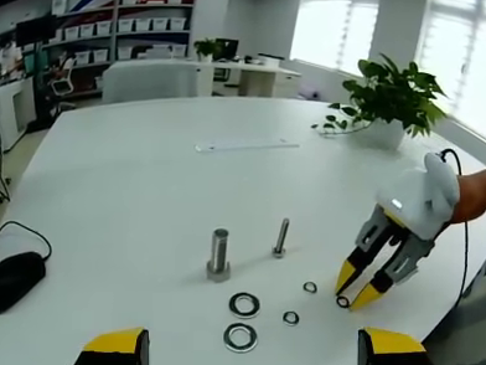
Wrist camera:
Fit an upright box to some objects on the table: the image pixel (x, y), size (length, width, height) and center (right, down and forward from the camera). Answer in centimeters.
large metal bolt: [217, 268], [2.7, 1.7, 6.8], [-2.9, 9.0, 30.1] cm

